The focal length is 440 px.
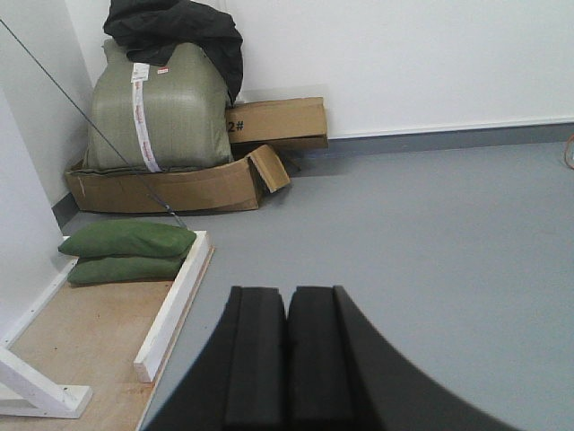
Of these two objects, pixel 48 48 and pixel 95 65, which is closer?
pixel 48 48

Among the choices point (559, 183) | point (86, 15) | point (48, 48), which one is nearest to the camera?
point (559, 183)

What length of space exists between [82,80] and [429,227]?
74.30 inches

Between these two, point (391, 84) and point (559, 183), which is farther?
point (391, 84)

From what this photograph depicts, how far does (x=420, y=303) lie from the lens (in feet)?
4.557

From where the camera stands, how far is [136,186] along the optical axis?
200.5 cm

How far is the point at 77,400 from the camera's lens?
1155 mm

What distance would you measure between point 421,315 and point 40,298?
4.243 ft

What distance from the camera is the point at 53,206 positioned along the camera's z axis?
208.0 centimetres

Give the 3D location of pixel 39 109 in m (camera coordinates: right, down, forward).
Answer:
(-1.112, -0.411, 2.011)

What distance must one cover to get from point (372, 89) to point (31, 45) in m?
1.599

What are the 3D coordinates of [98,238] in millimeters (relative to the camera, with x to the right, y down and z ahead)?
(-678, 132, 1606)

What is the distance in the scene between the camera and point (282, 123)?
6.930 feet

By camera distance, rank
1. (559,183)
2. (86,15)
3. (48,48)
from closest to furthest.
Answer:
(559,183), (48,48), (86,15)

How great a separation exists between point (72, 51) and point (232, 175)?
1123mm

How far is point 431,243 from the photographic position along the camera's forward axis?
5.447ft

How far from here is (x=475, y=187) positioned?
1.992 metres

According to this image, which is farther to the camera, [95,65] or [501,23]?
[95,65]

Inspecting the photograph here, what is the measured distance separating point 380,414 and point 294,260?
5.241ft

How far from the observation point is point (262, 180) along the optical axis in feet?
6.982

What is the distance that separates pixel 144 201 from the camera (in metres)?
2.057

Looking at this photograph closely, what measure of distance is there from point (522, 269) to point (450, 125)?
105.3cm

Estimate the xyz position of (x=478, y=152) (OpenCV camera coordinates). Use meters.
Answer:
(0.986, -0.255, 2.310)
